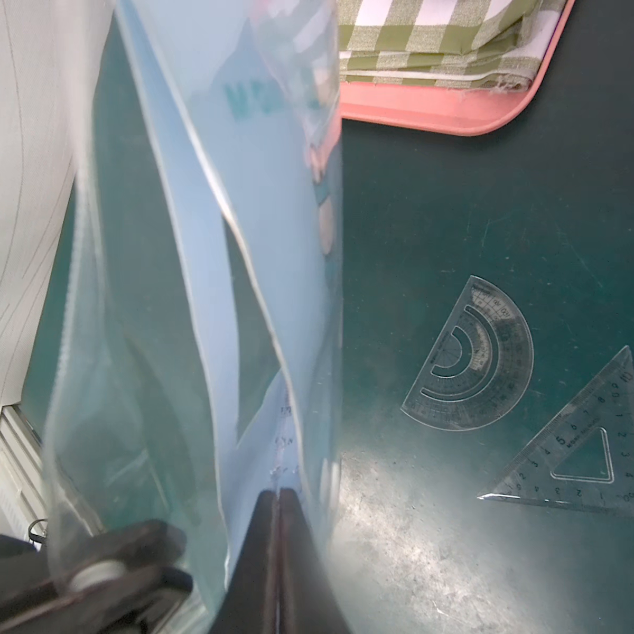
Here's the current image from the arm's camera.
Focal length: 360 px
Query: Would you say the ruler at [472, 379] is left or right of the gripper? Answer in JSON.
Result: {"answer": "right"}
